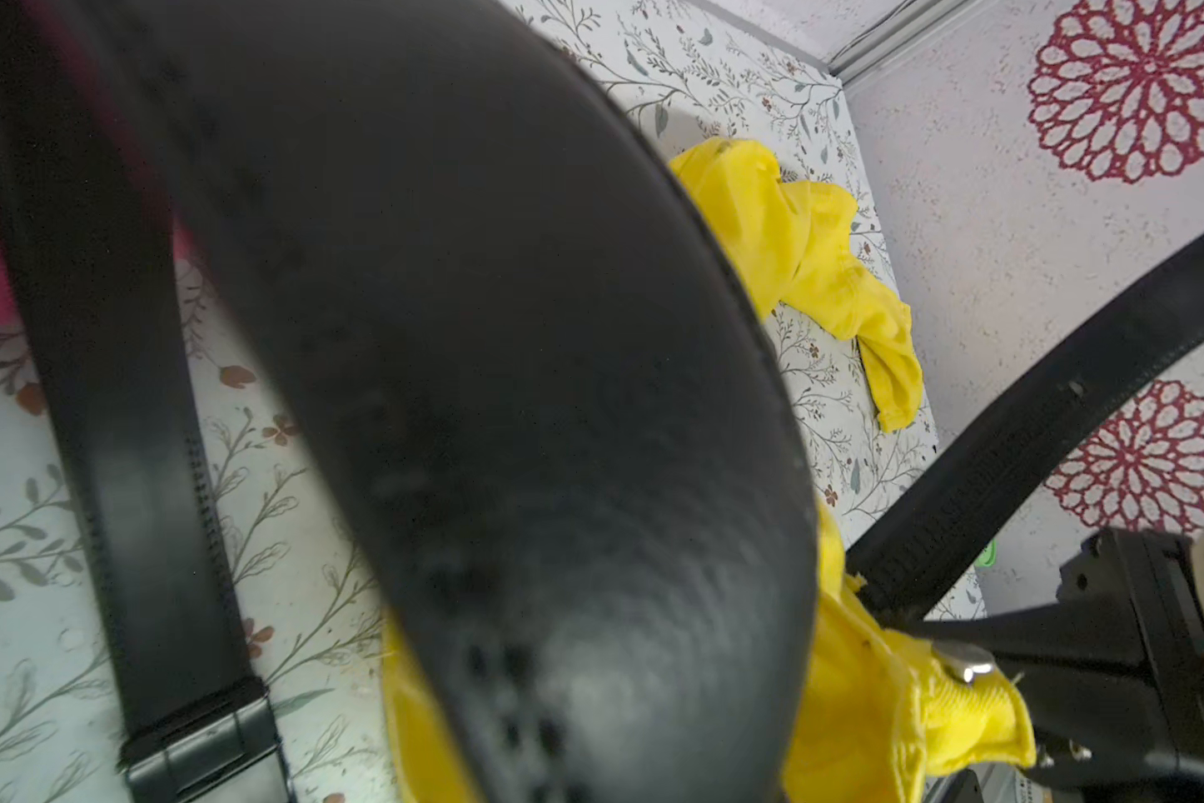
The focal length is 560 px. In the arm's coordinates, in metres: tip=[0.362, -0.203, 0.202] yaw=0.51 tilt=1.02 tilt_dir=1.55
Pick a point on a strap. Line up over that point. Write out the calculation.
Strap: at (108, 311)
Where the gripper would land: (372, 628)
Offset right in the picture ~ -0.104 m
Offset up in the picture ~ 0.095 m
Picture right, in the arm's axes = (cos(yaw), sin(yaw)) = (cos(0.51), sin(0.51)) = (0.873, 0.488)
Picture up, in the arm's axes = (-sin(yaw), cos(yaw)) = (-0.488, 0.873)
Move = offset right * picture right + offset up * picture up = -0.104 * (0.873, 0.488) + 0.095 * (-0.488, 0.873) = (-0.137, 0.032) m
Goal = tip + move = (0.362, -0.203) + (-0.137, 0.032) = (0.225, -0.171) m
Length of the move = sqrt((-0.137)**2 + 0.032**2) = 0.141 m
Lined up before the move (within 0.02 m)? 0.141 >= 0.02, so no
